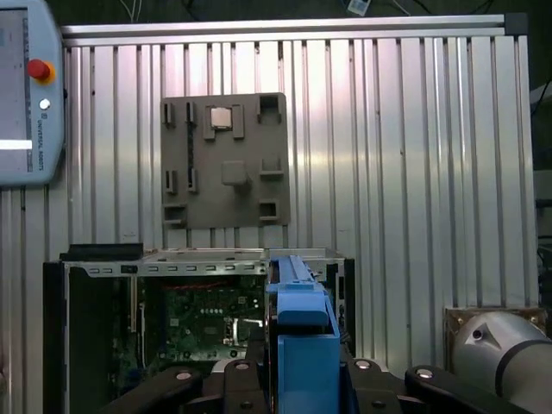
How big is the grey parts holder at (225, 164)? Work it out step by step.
Real size ≈ 21.7 cm
Edges: (222, 96), (227, 227)
Apparent size = √((227 - 222)² + (227 - 96)²) = 131 px
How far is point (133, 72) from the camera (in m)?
0.576
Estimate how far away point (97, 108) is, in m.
0.574
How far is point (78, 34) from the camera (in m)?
0.576
